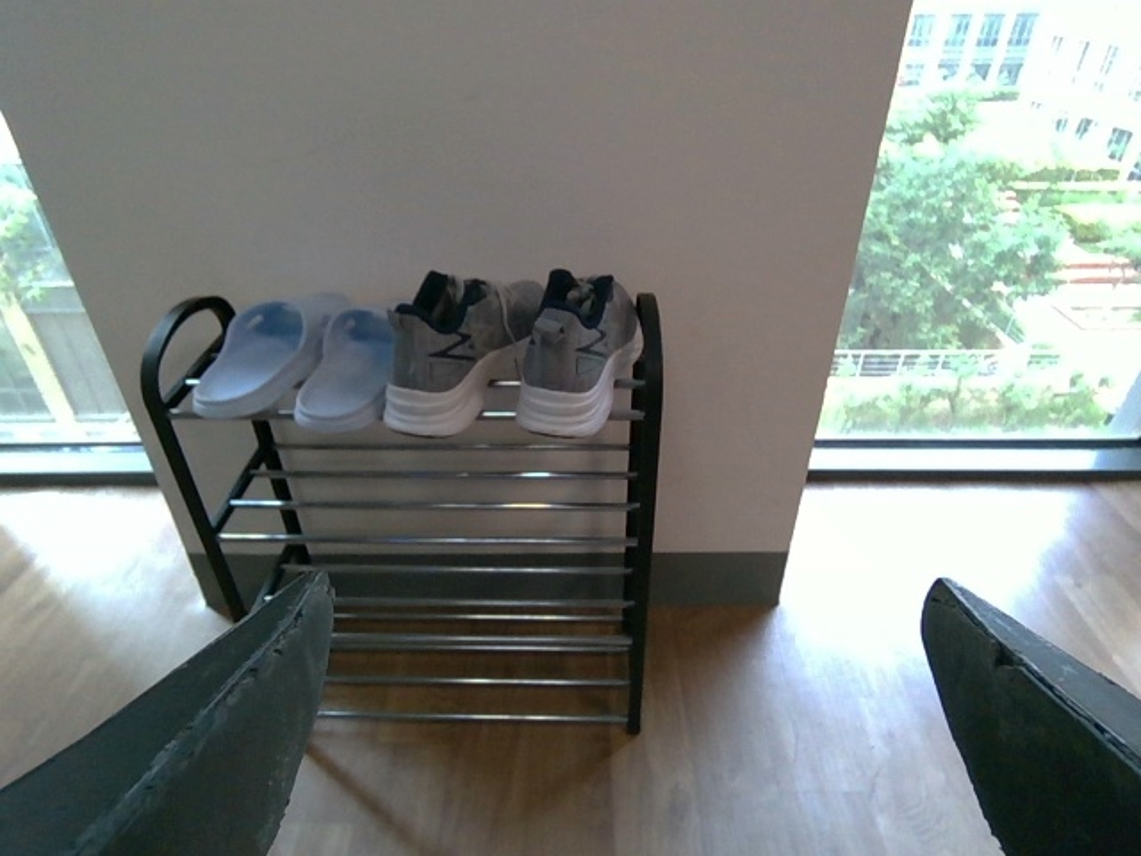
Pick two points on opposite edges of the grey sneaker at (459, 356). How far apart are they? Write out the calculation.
True size ≈ 14.3 cm
Endpoints: (451, 433), (467, 280)
Apparent size = √((467 - 451)² + (433 - 280)²) = 154 px
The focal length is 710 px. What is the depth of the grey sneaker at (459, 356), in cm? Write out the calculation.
Distance = focal length · true size / apparent size = 710 · 14.3 / 154 = 65.9 cm
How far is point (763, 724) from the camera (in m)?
0.942
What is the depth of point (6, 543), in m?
1.215
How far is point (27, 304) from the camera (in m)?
1.311
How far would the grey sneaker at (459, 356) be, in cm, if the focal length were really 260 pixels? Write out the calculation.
Distance = focal length · true size / apparent size = 260 · 14.3 / 154 = 24.1 cm
